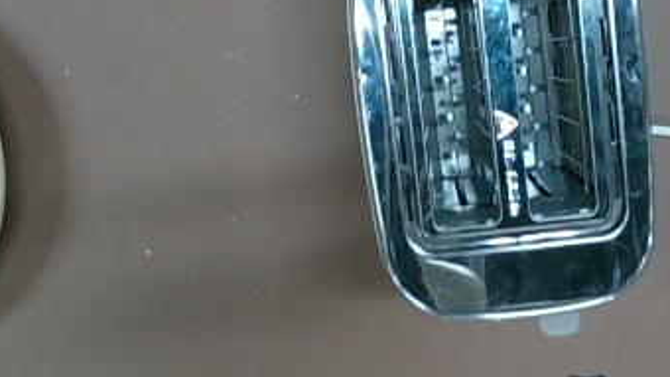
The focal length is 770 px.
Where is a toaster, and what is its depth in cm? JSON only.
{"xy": [493, 12], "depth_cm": 41.2}
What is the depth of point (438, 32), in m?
0.480
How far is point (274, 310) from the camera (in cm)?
61.0
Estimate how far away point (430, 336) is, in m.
0.607
